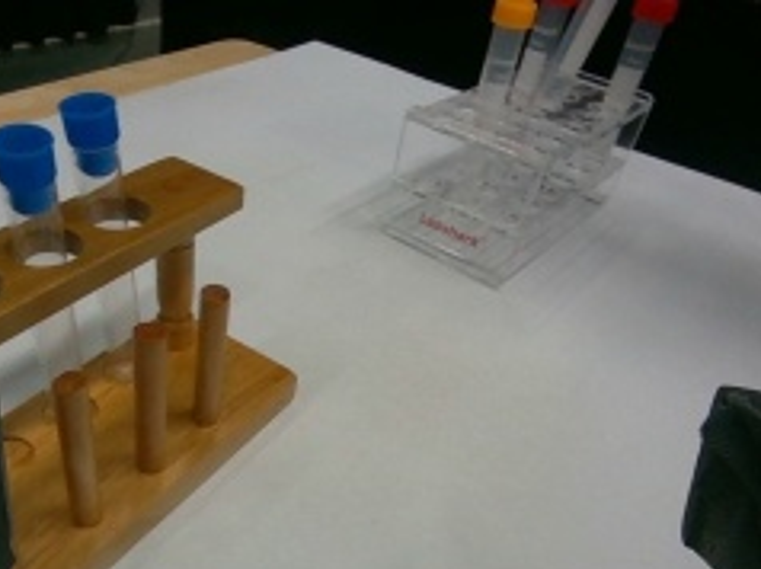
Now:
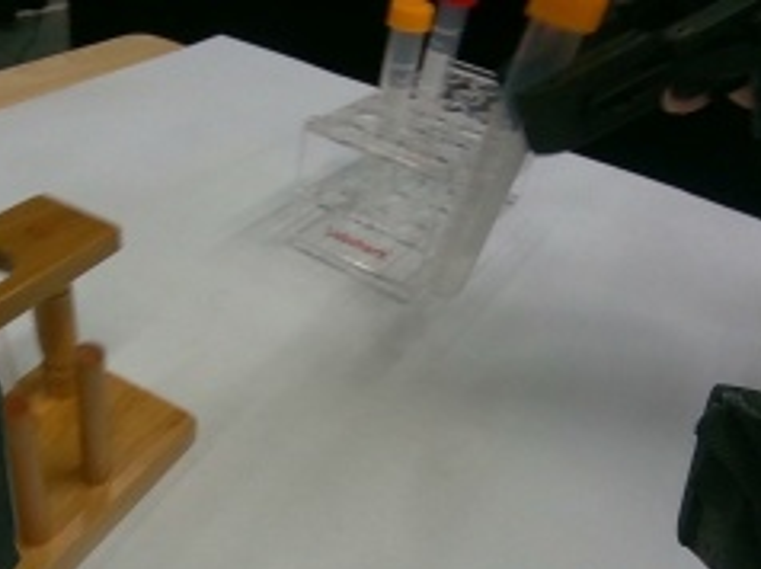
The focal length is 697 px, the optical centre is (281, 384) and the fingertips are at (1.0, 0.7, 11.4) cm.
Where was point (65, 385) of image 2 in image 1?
[180, 334]
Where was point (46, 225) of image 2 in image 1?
[178, 181]
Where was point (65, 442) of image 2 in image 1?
[178, 387]
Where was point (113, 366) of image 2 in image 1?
[232, 313]
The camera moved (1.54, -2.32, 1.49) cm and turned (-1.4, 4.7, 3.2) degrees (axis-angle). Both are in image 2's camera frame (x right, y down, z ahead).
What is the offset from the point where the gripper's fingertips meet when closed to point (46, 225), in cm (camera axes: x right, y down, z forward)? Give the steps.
Match in image 1: (178, 181)
Lens distortion: small
Without the rotation = (178, 181) rotated by (1.4, -4.7, -3.2) degrees = (106, 167)
Disparity in x = 106 - 46 = 60 px
Pixels from centre = 106 - 281 = -175 px
Depth = (focal length * move right - pixels from centre * move ahead) / disparity = (697 * 1.54 - (-175) * 1.49) / 60 = (1073.38 - (-260.75)) / 60 = 1334.13 / 60 = 22.2 cm
Right of the camera = (x - centre x) * depth / focal length = (46 - 281) * 22.2 / 697 = -7.5 cm
Down from the camera = (y - centre y) * depth / focal length = (225 - 384) * 22.2 / 697 = -5.1 cm
From the fingertips = (right, down, depth) - fingertips = (-7.5, -5.1, 22.2) - (1.0, 0.7, 11.4) = (-8.5, -5.8, 10.8) cm
If I closed now, would that point be between the fingertips? no
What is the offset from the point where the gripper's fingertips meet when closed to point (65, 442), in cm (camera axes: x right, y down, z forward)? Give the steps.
Match in image 1: (178, 387)
Lens distortion: small
Without the rotation = (178, 387) rotated by (1.4, -4.7, -3.2) degrees = (119, 377)
Disparity in y = 377 - 442 = -65 px
Pixels from centre = 377 - 384 = -7 px
Depth = (focal length * move down - pixels from centre * move ahead) / disparity = (697 * (-2.32) - (-7) * 1.49) / (-65) = (-1617.04 - (-10.43)) / (-65) = -1606.61 / (-65) = 24.7 cm
Right of the camera = (x - centre x) * depth / focal length = (65 - 281) * 24.7 / 697 = -7.7 cm
Down from the camera = (y - centre y) * depth / focal length = (442 - 384) * 24.7 / 697 = 2.1 cm
From the fingertips = (right, down, depth) - fingertips = (-7.7, 2.1, 24.7) - (1.0, 0.7, 11.4) = (-8.7, 1.4, 13.3) cm
If I closed now, would that point be between the fingertips? no
